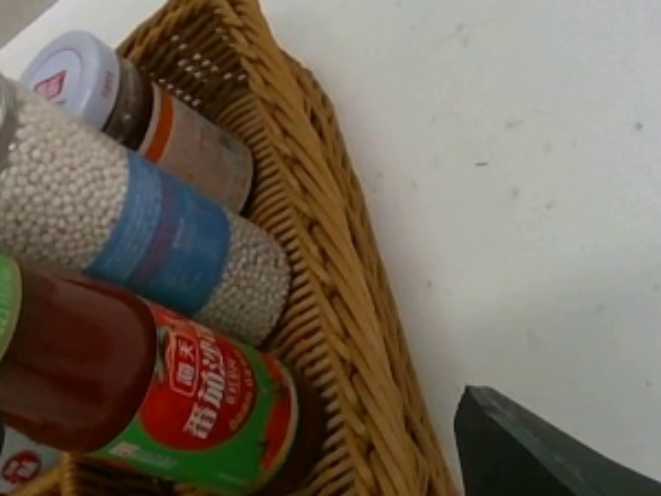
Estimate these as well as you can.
* **pixel of the small white-lidded jar:** (144,115)
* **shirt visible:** No
